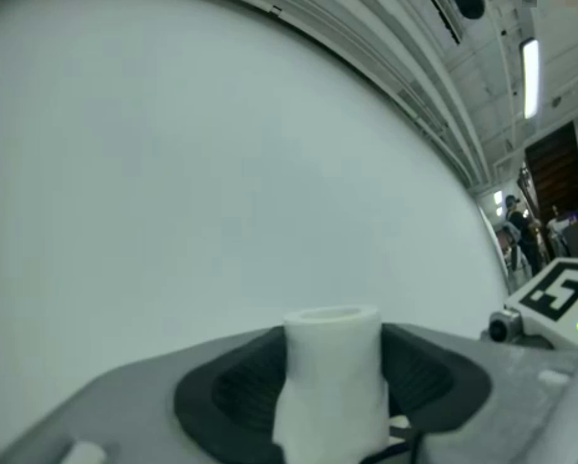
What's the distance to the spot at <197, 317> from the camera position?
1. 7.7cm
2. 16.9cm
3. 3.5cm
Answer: 2
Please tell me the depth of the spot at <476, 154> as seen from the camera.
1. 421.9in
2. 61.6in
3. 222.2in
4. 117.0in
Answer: 2
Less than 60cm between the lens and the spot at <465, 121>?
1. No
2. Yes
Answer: 1
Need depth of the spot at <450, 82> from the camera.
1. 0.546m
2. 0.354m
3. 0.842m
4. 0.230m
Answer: 3
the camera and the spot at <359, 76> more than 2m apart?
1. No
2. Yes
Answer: 1
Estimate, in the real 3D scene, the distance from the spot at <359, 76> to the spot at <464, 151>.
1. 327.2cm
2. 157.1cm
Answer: 2
